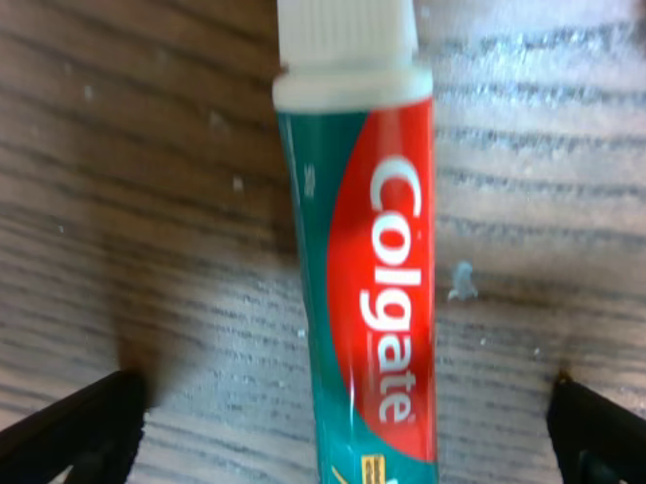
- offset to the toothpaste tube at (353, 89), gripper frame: Right by 2 mm, up by 66 mm, back by 15 mm.
